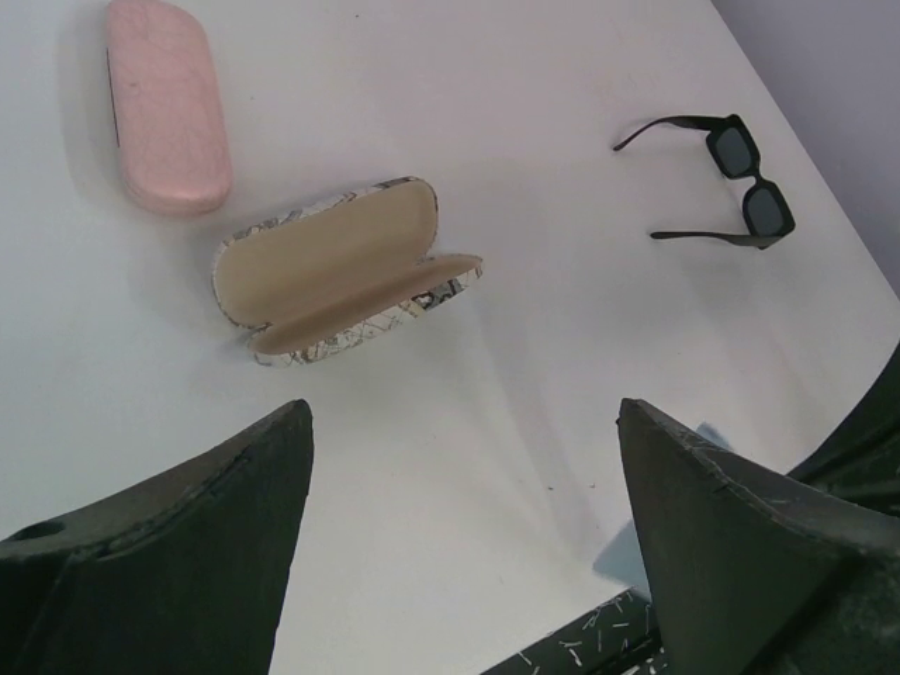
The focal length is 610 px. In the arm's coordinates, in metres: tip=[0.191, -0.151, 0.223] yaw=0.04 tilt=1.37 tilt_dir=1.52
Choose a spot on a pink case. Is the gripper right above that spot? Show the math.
Pink case: pixel (173, 146)
Going straight down, the gripper lands at: (308, 540)
Error right in the picture ≈ -0.109 m
Error up in the picture ≈ 0.211 m
Picture right, in the arm's axes = (cos(yaw), sin(yaw)) = (cos(0.04), sin(0.04)) = (0.999, 0.040)
Picture up, in the arm's axes = (-sin(yaw), cos(yaw)) = (-0.040, 0.999)
Move = error right × picture right + error up × picture up = -0.109 × (0.999, 0.040) + 0.211 × (-0.040, 0.999) = (-0.117, 0.206) m
Target = tip + move = (0.191, -0.151) + (-0.117, 0.206) = (0.074, 0.055) m
Length of the move = √((-0.117)² + 0.206²) = 0.237 m
Lined up (within 0.02 m)? 0.237 ≥ 0.02, so no
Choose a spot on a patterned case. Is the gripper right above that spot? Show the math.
Patterned case: pixel (418, 303)
Going straight down, the gripper lands at: (308, 540)
Error right in the picture ≈ 0.040 m
Error up in the picture ≈ 0.129 m
Picture right, in the arm's axes = (cos(yaw), sin(yaw)) = (cos(0.04), sin(0.04)) = (0.999, 0.040)
Picture up, in the arm's axes = (-sin(yaw), cos(yaw)) = (-0.040, 0.999)
Move = error right × picture right + error up × picture up = 0.040 × (0.999, 0.040) + 0.129 × (-0.040, 0.999) = (0.035, 0.130) m
Target = tip + move = (0.191, -0.151) + (0.035, 0.130) = (0.226, -0.021) m
Length of the move = √(0.035² + 0.130²) = 0.135 m
Lined up (within 0.02 m)? 0.135 ≥ 0.02, so no
